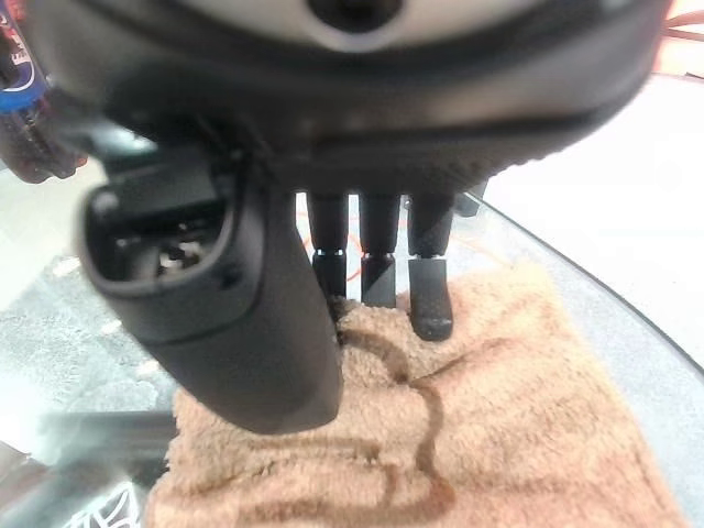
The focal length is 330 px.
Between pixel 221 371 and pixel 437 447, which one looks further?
pixel 437 447

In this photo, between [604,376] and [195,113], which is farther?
[604,376]

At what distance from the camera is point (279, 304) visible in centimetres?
6.6

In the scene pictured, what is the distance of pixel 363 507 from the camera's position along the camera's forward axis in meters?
0.108

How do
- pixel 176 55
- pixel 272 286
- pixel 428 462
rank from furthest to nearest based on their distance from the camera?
pixel 428 462 > pixel 272 286 > pixel 176 55

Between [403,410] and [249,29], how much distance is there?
119 millimetres

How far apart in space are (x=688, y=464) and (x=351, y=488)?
0.538 ft

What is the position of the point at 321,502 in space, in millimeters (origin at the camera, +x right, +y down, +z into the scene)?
(-9, 74, 108)

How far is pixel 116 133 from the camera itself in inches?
2.01

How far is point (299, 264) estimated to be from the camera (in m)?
0.073

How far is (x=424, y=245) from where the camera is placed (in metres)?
0.152

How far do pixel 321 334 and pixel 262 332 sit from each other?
25 millimetres

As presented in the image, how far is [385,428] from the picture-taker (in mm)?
120

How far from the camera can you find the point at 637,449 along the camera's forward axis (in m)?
0.120

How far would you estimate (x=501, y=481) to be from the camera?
0.114 meters

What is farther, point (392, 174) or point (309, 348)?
point (309, 348)

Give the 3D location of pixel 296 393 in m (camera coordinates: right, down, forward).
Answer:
(-0.014, 0.031, 0.087)

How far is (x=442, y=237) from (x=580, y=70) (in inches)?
4.31

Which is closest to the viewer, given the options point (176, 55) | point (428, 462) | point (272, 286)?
point (176, 55)

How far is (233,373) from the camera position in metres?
0.071

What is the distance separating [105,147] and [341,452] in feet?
0.366

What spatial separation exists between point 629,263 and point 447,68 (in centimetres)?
91.8

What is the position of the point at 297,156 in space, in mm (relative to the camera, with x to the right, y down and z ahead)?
(-8, -19, 53)
